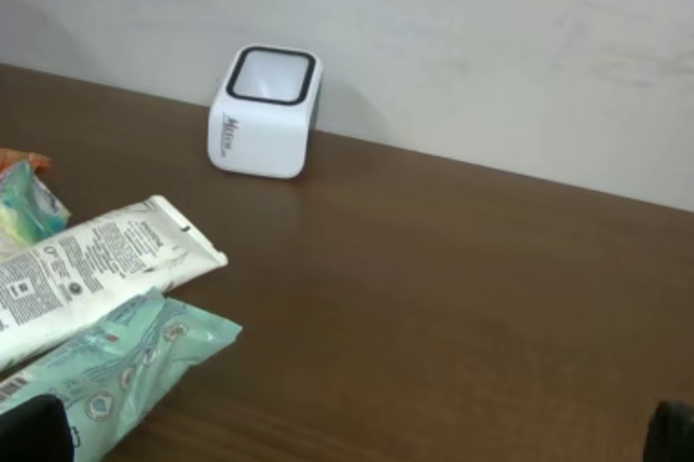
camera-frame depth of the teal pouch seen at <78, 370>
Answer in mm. approx. 280 millimeters
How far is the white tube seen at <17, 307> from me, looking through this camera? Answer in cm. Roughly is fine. approx. 31 centimeters
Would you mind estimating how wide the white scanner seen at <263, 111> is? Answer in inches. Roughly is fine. approx. 4 inches
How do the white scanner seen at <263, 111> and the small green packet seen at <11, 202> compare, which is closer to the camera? the small green packet
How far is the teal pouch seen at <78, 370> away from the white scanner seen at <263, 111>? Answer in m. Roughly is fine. approx. 0.30 meters
